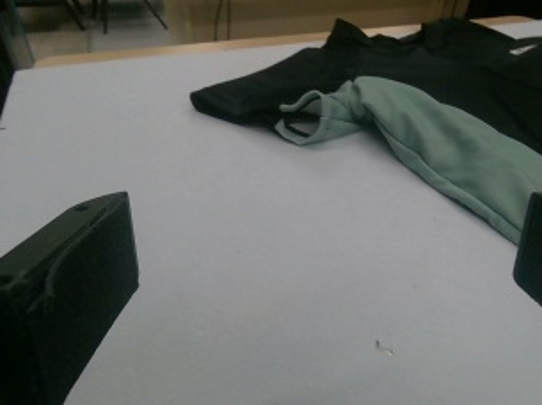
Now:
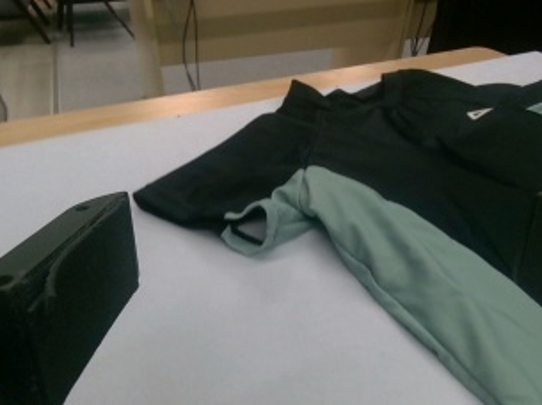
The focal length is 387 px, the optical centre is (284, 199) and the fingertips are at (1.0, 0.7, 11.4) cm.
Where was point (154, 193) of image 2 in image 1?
[211, 93]
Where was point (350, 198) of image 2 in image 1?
[401, 94]
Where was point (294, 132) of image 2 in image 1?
[339, 61]
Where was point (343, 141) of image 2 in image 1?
[390, 62]
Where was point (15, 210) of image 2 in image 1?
[81, 107]
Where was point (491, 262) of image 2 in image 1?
[538, 150]
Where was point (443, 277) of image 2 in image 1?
[494, 152]
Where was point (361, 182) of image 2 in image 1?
[411, 85]
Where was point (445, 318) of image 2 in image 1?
[495, 185]
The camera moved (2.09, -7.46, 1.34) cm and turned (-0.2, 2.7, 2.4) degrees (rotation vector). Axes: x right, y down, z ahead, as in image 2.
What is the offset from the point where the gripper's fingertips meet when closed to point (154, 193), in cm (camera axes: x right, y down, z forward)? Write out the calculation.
Same point in image 1: (211, 93)
Lens distortion: small
Without the rotation = (211, 93) rotated by (0.2, -2.7, -2.4) degrees = (187, 94)
Shift in y = 94 − 193 = -99 px
Pixels from centre = 94 − 199 = -105 px
Depth = (focal length × move down − pixels from centre × move ahead) / shift = (387 × (-7.46) − (-105) × 1.34) / (-99) = (-2887.02 − (-140.7)) / (-99) = -2746.32 / (-99) = 27.7 cm
Right of the camera = (x − centre x) × depth / focal length = (154 − 284) × 27.7 / 387 = -9.3 cm
Down from the camera = (y − centre y) × depth / focal length = (193 − 199) × 27.7 / 387 = -0.4 cm
Offset = (right, down, depth) − fingertips = (-9.3, -0.4, 27.7) − (1.0, 0.7, 11.4) = (-10.3, -1.1, 16.3) cm
Would closing now pinch that exact spot? no
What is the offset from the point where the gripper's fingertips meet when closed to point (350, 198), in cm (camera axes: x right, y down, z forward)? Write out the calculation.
Same point in image 1: (401, 94)
Lens distortion: small
Without the rotation = (401, 94) rotated by (0.2, -2.7, -2.4) degrees = (377, 90)
Shift in y = 90 − 198 = -108 px
Pixels from centre = 90 − 199 = -109 px
Depth = (focal length × move down − pixels from centre × move ahead) / shift = (387 × (-7.46) − (-109) × 1.34) / (-108) = (-2887.02 − (-146.06)) / (-108) = -2740.96 / (-108) = 25.4 cm
Right of the camera = (x − centre x) × depth / focal length = (350 − 284) × 25.4 / 387 = 4.3 cm
Down from the camera = (y − centre y) × depth / focal length = (198 − 199) × 25.4 / 387 = -0.1 cm
Offset = (right, down, depth) − fingertips = (4.3, -0.1, 25.4) − (1.0, 0.7, 11.4) = (3.3, -0.8, 14.0) cm
Would closing now pinch that exact spot? no
